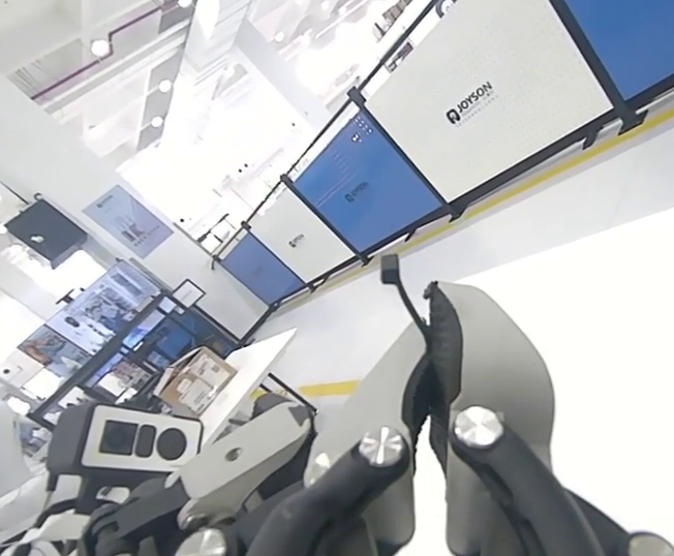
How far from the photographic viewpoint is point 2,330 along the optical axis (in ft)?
17.818

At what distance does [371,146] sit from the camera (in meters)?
3.374

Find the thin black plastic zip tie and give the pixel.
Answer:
(403, 297)

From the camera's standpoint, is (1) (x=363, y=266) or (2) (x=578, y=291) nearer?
(2) (x=578, y=291)

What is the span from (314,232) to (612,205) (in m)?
2.910

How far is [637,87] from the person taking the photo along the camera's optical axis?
2113 millimetres

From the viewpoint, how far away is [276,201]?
4.423 meters

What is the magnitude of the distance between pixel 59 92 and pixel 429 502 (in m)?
6.491

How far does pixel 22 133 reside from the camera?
16.078 ft

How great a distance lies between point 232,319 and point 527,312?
5147mm

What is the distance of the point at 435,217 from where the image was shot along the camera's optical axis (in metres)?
3.435

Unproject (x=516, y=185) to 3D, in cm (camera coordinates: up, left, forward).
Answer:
(54.9, -110.9, 273.5)

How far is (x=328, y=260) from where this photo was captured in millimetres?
4578

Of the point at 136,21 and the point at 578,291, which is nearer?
the point at 578,291

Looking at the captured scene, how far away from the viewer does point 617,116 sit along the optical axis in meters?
2.247

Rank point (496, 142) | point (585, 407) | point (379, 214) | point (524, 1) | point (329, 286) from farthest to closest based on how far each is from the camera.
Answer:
point (329, 286)
point (379, 214)
point (496, 142)
point (524, 1)
point (585, 407)

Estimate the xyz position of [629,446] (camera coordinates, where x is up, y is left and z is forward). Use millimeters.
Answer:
(-120, -207, 284)

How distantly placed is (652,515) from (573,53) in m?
2.524
